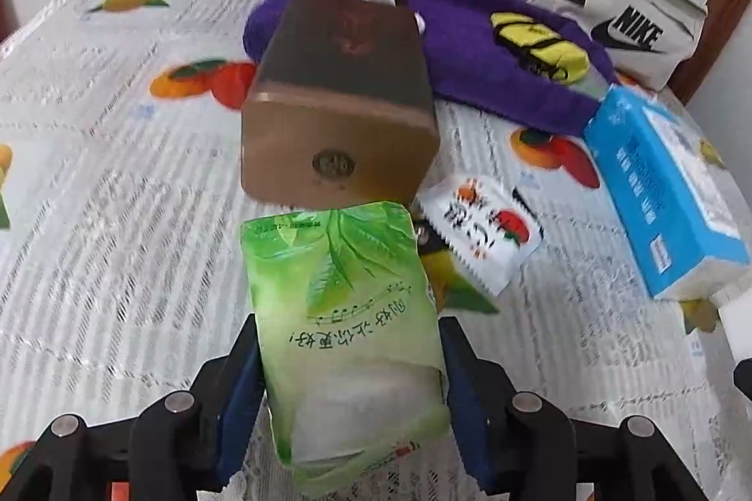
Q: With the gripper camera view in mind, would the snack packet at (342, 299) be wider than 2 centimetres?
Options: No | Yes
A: Yes
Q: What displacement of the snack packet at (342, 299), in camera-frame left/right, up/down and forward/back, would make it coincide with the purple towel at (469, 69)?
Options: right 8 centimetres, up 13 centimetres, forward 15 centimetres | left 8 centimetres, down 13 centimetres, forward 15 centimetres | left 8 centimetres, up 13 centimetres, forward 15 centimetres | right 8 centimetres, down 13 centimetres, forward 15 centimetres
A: right 8 centimetres, up 13 centimetres, forward 15 centimetres
